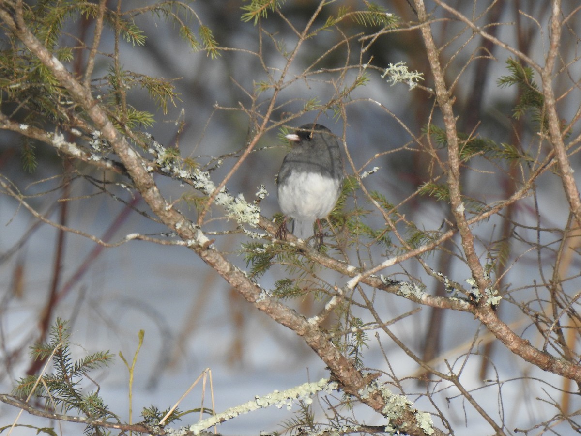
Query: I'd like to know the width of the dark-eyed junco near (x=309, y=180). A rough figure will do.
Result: Close to 71 millimetres.
